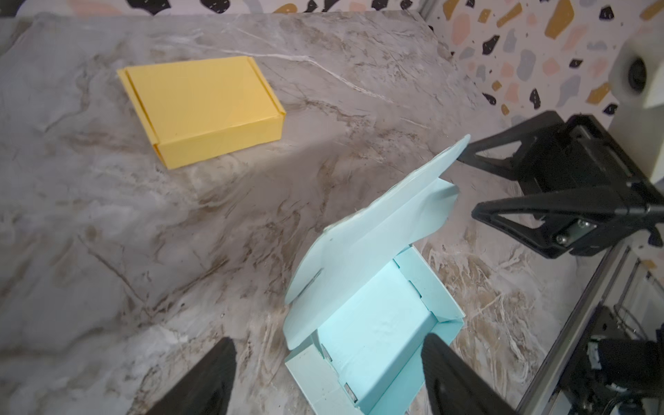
Is 'go right' good advice for getting the gripper to the lid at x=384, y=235, judging by the camera view? -> yes
Would a gripper entering from the left border of the photo reach the yellow box at x=208, y=107 sooner than one entering from the right border? -> yes
